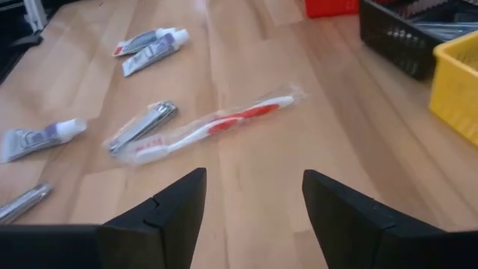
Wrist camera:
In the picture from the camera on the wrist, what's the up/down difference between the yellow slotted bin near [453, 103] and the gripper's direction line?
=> Up by 16 mm.
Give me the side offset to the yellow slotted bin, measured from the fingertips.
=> Right by 147 mm.
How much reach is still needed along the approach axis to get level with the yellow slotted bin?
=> 77 mm.
